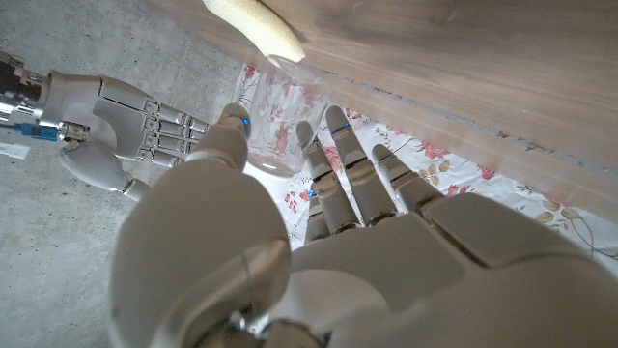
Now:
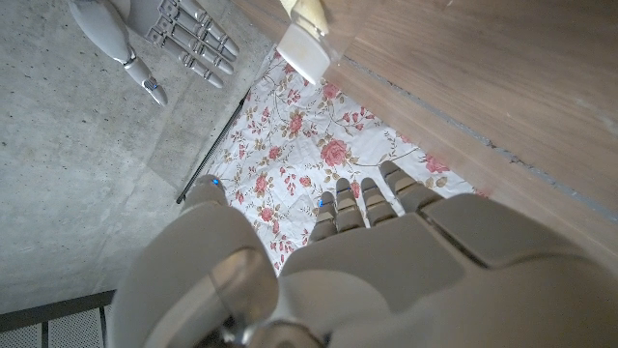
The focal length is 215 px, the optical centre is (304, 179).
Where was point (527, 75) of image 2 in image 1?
[554, 78]
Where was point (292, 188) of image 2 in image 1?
[293, 205]
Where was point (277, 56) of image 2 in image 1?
[249, 75]
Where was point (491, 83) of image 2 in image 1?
[503, 86]
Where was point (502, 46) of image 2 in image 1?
[520, 53]
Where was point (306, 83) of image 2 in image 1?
[286, 93]
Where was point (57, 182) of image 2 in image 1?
[50, 262]
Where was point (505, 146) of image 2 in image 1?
[518, 135]
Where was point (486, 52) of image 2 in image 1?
[497, 59]
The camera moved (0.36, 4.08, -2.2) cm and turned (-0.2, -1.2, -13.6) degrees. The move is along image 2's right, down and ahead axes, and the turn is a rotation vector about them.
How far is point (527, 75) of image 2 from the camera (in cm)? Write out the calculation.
In image 1: (554, 78)
Lens distortion: small, but non-square pixels can throw off triangulation
Depth ≈ 12.9 cm
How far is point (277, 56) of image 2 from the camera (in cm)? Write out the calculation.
In image 1: (249, 75)
Lens distortion: small, but non-square pixels can throw off triangulation
Depth ≈ 84.5 cm
